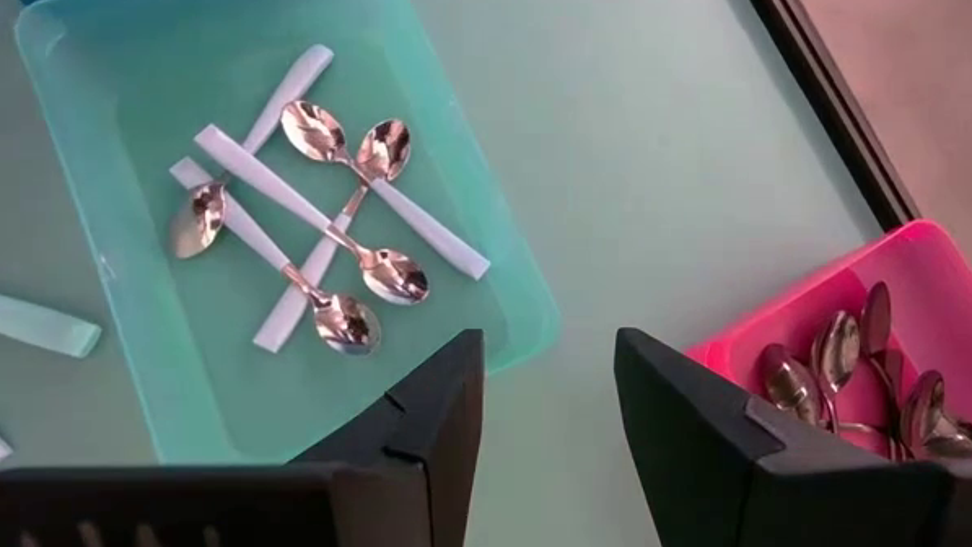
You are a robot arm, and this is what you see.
Prompt: if the gripper shifts left, is it moving away from the teal bin at pixel column 91, row 236? Reply YES or NO.
Response: NO

Prompt: If the robot picked up the pink bin at pixel column 954, row 287, would it need to carry it left or right to reach the teal bin at pixel column 91, row 236?
Response: Left

